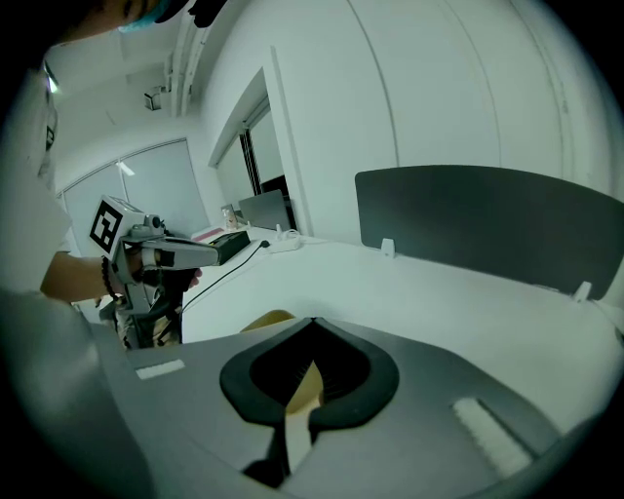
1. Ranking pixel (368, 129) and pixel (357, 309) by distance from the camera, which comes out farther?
Pixel (368, 129).
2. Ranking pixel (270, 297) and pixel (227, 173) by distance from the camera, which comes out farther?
Pixel (227, 173).
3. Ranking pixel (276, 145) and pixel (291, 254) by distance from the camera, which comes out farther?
Pixel (276, 145).
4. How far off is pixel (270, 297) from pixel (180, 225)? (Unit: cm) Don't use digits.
Two hundred sixty centimetres.
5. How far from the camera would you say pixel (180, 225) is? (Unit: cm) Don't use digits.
One hundred ninety-two centimetres.
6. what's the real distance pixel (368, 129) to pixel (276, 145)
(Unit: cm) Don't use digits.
Eighty-six centimetres.
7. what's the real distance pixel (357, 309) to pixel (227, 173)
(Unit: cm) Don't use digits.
Two hundred thirty-four centimetres.
